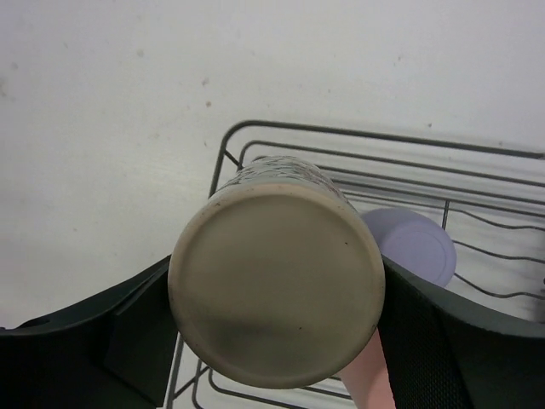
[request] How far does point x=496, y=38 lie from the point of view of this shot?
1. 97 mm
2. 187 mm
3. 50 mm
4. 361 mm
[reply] 4
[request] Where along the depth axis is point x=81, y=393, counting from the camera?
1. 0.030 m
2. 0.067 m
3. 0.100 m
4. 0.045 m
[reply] 2
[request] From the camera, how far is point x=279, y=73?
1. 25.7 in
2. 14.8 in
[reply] 2
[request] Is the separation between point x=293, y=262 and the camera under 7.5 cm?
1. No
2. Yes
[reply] 1
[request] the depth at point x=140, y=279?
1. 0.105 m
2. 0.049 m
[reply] 1
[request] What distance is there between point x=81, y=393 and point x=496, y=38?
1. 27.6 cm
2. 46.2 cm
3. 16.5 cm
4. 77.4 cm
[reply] 2
